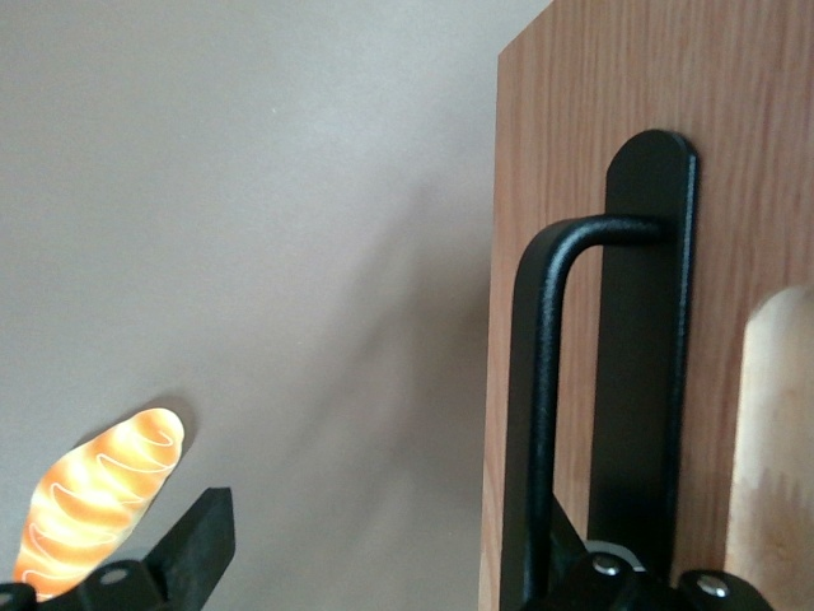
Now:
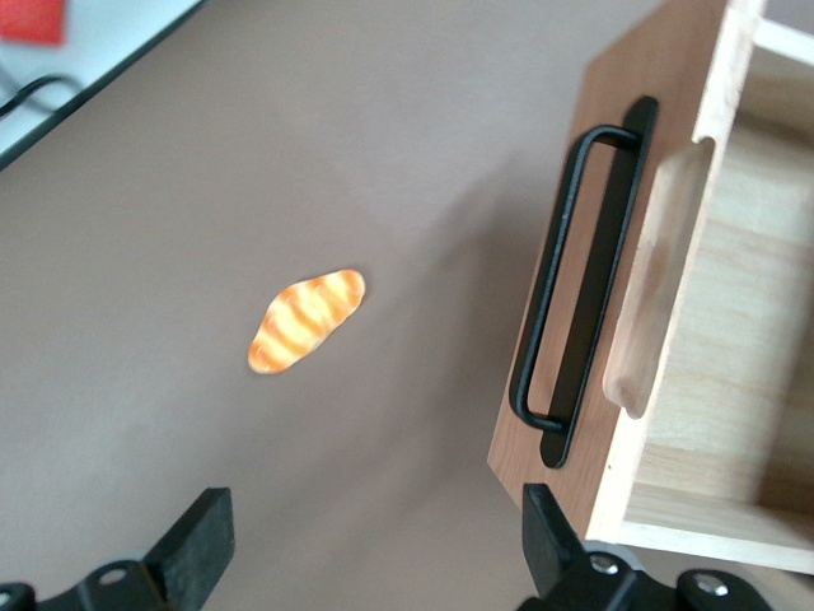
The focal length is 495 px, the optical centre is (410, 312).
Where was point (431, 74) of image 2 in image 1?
[203, 92]
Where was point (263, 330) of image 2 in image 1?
[27, 546]
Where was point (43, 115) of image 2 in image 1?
out of view
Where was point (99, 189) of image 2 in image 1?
out of view
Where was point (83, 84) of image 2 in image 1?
out of view
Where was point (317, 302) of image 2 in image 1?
[104, 478]
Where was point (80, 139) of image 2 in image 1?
out of view
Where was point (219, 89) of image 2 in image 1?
out of view
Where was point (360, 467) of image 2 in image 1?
out of view
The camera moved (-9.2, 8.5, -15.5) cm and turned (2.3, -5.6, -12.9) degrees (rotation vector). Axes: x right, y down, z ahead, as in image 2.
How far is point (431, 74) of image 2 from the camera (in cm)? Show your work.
Same point in image 1: (203, 92)
Lens distortion: small
With the camera's turn undone = (203, 92) rotated by (-2.3, 5.6, 12.9) degrees = (309, 88)
Shift in x = 309 - 431 = -122 px
Pixels from centre = 309 - 410 = -101 px
Depth = (focal length * move right - pixels from centre * move ahead) / shift = (495 * (-9.2) - (-101) * (-15.5)) / (-122) = (-4554 - 1565.5) / (-122) = -6119.5 / (-122) = 50.2 cm
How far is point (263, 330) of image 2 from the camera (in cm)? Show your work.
Same point in image 1: (27, 546)
Lens distortion: small
With the camera's turn undone = (27, 546) rotated by (-2.3, 5.6, 12.9) degrees = (53, 471)
Shift in x = 53 - 263 = -210 px
Pixels from centre = 53 - 410 = -357 px
Depth = (focal length * move right - pixels from centre * move ahead) / shift = (495 * (-9.2) - (-357) * (-15.5)) / (-210) = (-4554 - 5533.5) / (-210) = -10087.5 / (-210) = 48.0 cm
